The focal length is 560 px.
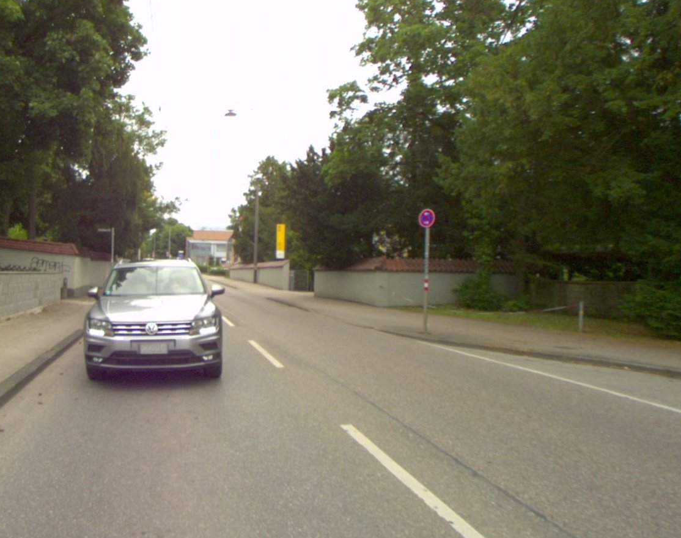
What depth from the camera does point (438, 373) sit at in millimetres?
9610

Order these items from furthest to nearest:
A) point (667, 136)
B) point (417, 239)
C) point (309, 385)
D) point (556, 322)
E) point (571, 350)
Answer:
point (417, 239)
point (556, 322)
point (667, 136)
point (571, 350)
point (309, 385)

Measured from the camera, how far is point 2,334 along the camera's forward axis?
10.1 metres

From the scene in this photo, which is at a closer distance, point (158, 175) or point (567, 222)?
point (567, 222)

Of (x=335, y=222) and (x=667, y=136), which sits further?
(x=335, y=222)

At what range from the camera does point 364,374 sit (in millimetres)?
8901

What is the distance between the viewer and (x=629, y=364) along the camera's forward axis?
1197 centimetres

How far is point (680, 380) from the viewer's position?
10613 mm

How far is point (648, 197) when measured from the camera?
15703mm

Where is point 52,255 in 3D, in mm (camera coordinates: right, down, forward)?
(-11707, -562, 20441)

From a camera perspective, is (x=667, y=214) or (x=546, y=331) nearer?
(x=667, y=214)

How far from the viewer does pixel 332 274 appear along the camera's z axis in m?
29.4

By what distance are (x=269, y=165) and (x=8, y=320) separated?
169 ft

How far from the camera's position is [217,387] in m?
7.31

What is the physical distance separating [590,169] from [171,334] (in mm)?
12502

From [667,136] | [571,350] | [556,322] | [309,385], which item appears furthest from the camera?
[556,322]

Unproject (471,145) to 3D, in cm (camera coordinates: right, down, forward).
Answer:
(270, -291, 1472)

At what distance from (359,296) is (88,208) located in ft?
42.2

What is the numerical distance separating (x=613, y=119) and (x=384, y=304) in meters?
10.6

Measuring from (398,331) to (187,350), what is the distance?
403 inches

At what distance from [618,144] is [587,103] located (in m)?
1.91

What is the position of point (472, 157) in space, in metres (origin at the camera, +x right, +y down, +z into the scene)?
(3.03, -2.91, 16.41)

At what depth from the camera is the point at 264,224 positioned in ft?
193
